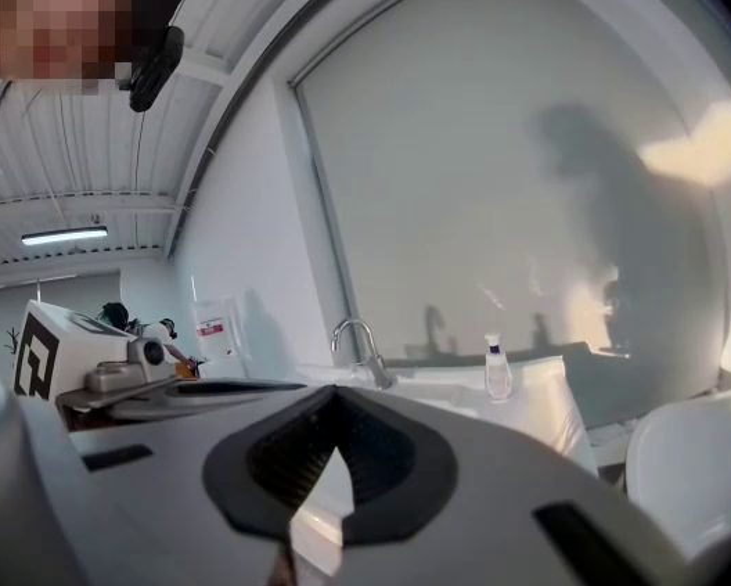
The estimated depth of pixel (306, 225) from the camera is 897 millimeters.
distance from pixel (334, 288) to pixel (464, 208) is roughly 619 millimeters
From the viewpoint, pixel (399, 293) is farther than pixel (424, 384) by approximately 211 millimeters.
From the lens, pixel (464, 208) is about 647 millimeters away.
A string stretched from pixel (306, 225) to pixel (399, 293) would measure 510 millimeters.
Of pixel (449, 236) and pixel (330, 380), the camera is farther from pixel (330, 380).
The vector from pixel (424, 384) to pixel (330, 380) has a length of 384 millimeters.
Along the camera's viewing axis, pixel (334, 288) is 943 millimeters out.
